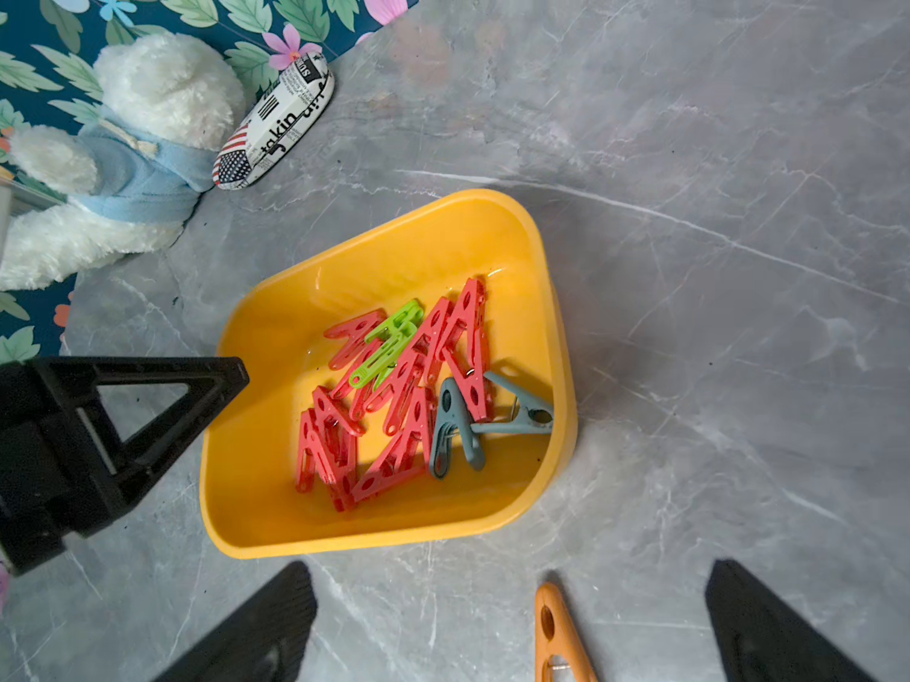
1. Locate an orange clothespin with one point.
x=563, y=652
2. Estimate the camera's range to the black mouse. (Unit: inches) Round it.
can't see any black mouse
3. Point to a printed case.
x=273, y=131
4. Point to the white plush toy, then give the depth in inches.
x=123, y=176, 15 inches
